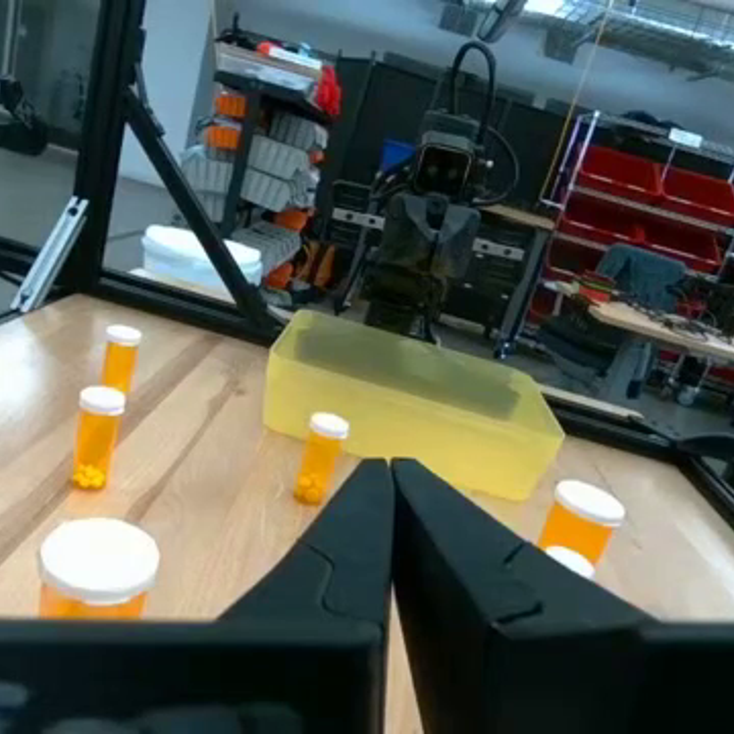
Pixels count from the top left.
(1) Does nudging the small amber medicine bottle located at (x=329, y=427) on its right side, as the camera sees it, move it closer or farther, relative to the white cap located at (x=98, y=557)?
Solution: Closer.
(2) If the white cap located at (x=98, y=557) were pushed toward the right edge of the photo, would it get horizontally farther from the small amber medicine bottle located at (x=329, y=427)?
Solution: No.
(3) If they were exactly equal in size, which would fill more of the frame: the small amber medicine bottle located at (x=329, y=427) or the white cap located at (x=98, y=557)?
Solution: The white cap.
